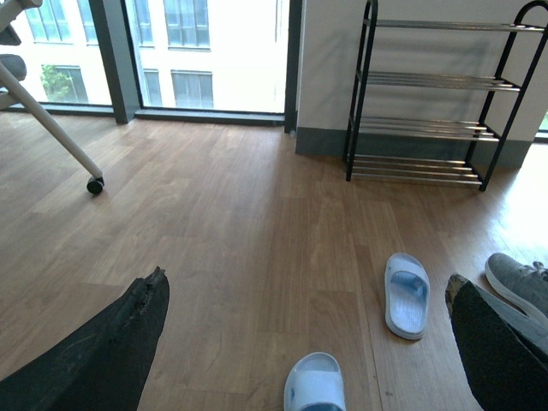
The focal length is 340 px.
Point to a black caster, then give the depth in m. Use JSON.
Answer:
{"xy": [94, 184], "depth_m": 1.150}

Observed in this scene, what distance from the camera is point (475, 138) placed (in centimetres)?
128.8

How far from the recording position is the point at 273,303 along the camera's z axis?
2.451ft

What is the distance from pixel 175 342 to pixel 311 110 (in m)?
1.02

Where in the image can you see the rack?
[429,128]

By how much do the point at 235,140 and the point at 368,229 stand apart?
835mm

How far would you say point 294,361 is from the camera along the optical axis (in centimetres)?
63.4

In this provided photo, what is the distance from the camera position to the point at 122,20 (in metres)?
1.67

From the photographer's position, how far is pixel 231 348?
655mm

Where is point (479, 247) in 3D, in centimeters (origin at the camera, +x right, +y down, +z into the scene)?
(54.8, 10.4, 90.4)

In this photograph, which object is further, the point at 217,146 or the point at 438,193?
the point at 217,146

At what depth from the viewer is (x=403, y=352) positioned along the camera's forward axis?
657 millimetres

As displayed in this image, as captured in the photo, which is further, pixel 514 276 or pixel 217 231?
pixel 217 231

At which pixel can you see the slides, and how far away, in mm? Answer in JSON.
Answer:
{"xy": [406, 294], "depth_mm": 737}

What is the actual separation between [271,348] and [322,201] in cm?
56.0

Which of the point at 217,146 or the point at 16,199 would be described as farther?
the point at 217,146

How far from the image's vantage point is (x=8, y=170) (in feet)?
4.21

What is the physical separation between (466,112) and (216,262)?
111.1 cm

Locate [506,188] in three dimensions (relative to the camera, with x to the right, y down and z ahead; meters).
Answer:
(0.820, -0.071, 1.196)

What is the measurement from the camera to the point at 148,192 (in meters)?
1.16
